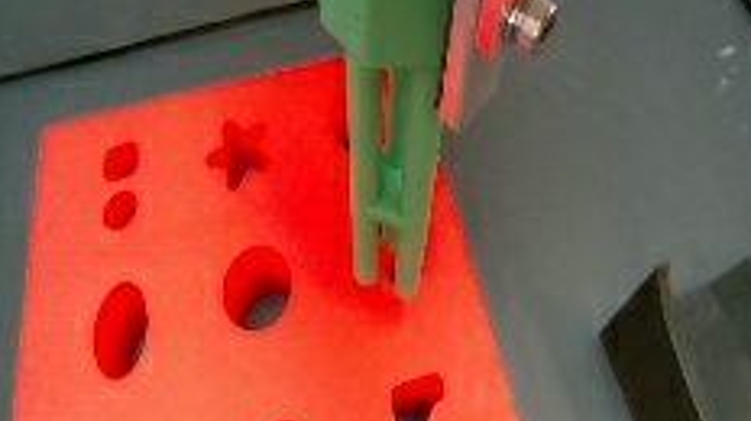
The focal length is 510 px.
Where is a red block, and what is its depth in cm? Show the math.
Location: (150, 383)
Edges: (27, 307), (483, 307)
Apparent size = 483 - 27 = 456 px
Real size ≈ 23.2 cm
Depth = focal length · real size / apparent size = 510 · 23.2 / 456 = 25.9 cm
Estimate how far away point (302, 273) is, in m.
0.27
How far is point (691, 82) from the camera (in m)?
0.39
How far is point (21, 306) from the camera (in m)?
0.30
